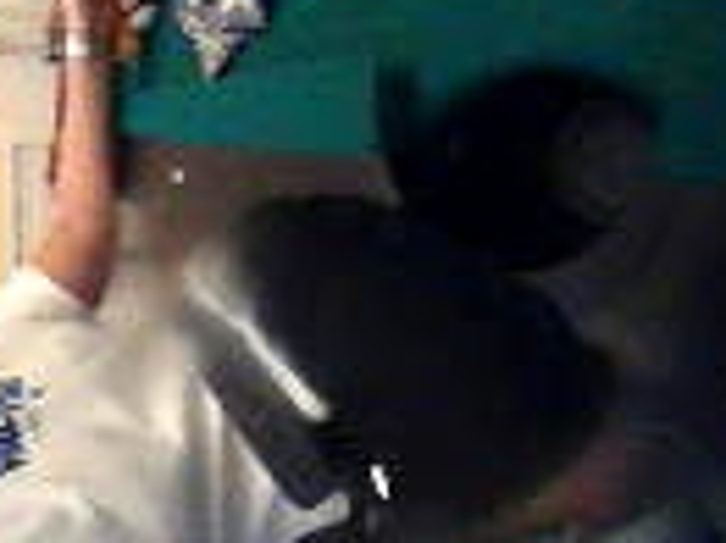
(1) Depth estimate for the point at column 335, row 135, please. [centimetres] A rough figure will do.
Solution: That's 22 cm.
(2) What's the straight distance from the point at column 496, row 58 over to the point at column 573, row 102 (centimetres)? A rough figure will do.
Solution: Around 4 cm.
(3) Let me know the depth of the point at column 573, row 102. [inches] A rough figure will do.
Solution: Depth: 7 in.
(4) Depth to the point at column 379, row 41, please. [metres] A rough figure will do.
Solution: 0.23 m.
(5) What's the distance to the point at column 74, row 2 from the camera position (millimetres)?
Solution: Estimated at 366 mm.
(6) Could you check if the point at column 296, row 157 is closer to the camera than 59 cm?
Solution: yes
